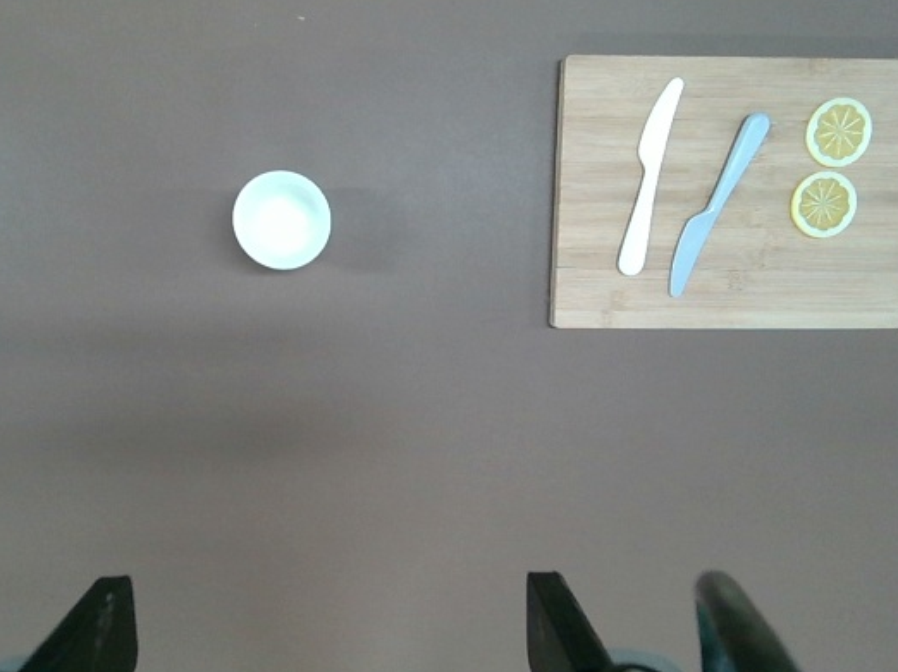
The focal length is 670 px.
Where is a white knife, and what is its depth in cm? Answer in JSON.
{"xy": [654, 136], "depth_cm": 57.6}
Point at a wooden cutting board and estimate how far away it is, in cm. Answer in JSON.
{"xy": [761, 274], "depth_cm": 60.2}
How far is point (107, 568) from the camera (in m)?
0.642
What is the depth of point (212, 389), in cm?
61.9
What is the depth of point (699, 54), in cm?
58.2
